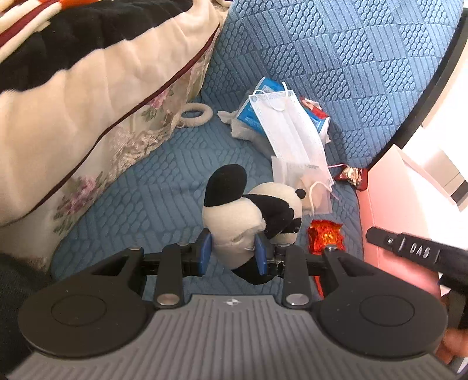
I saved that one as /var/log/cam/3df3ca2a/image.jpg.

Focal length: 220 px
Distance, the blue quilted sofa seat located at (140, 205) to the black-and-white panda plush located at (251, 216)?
15.2cm.

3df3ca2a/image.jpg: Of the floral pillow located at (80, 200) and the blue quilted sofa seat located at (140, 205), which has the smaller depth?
The floral pillow.

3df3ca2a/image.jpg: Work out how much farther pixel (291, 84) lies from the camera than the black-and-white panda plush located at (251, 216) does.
21.9cm.

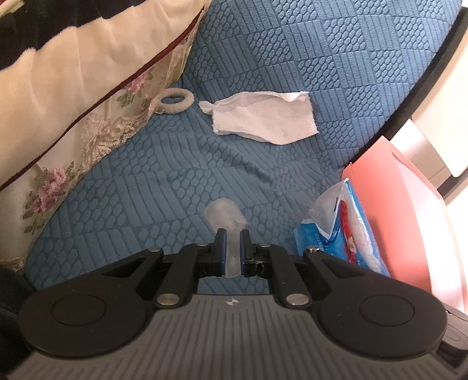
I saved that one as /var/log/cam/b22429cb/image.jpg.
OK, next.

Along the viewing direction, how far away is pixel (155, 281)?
7.7cm.

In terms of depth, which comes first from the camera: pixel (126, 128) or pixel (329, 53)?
Pixel (126, 128).

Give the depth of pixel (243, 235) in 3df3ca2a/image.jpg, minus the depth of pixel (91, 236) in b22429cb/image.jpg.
-4.1cm.

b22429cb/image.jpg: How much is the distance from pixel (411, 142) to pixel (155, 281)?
46.6cm.

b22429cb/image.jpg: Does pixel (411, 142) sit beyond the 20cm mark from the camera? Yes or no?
Yes.

